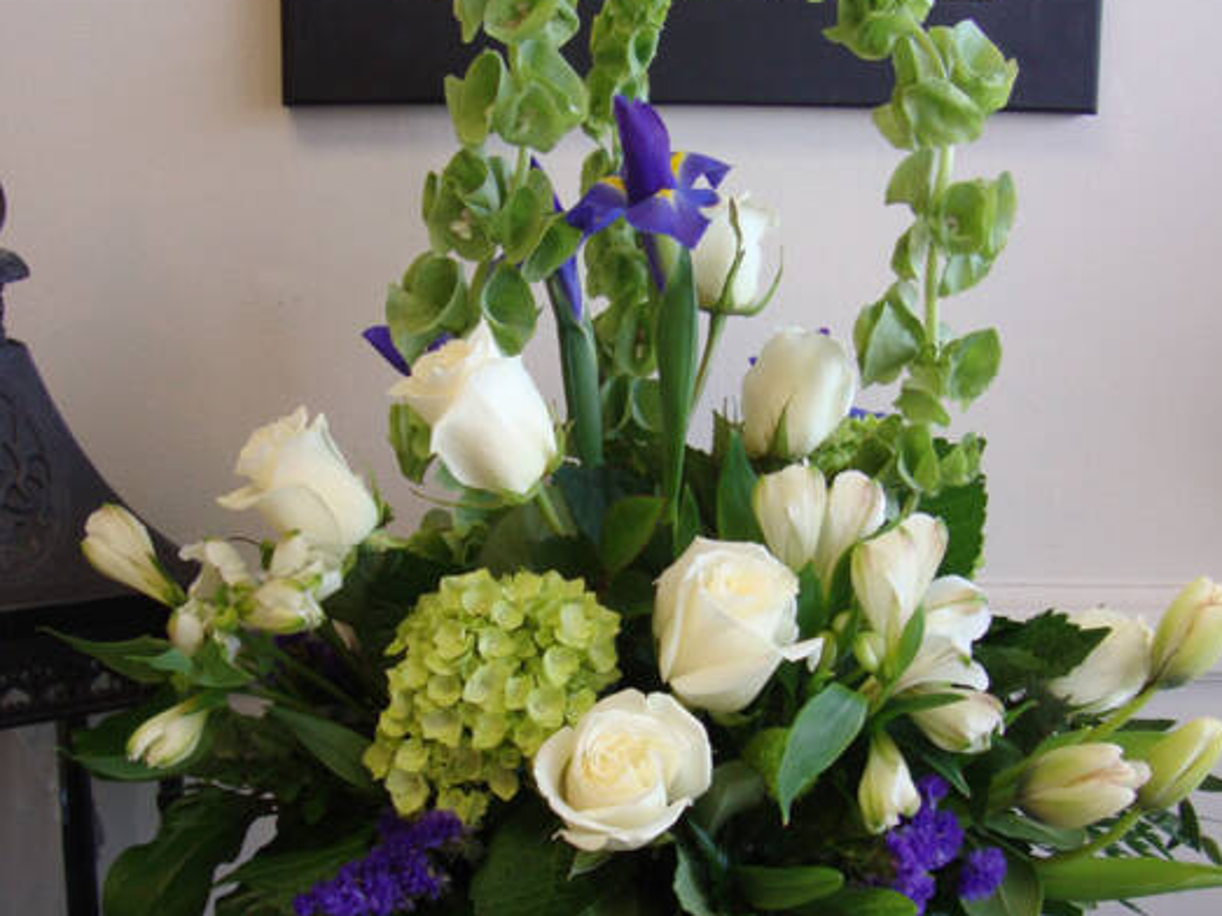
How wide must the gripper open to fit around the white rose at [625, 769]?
63 millimetres
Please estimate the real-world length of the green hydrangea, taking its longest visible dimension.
112 millimetres
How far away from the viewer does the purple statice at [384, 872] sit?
732 millimetres
